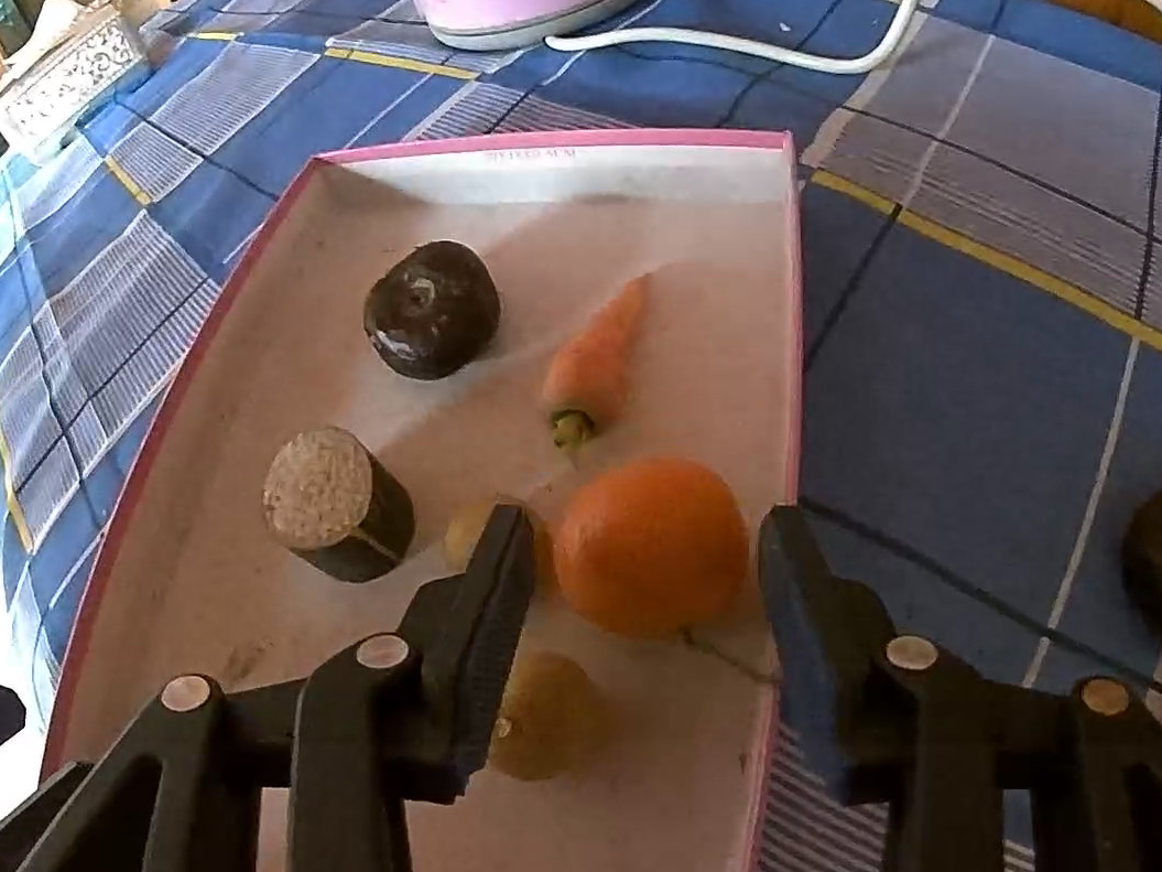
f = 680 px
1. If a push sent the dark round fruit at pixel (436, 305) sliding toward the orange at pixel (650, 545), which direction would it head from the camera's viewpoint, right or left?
Right
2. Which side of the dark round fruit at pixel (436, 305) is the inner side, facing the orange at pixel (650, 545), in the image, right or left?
Right
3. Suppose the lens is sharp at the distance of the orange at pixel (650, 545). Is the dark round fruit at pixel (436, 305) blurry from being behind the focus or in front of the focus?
Behind the focus
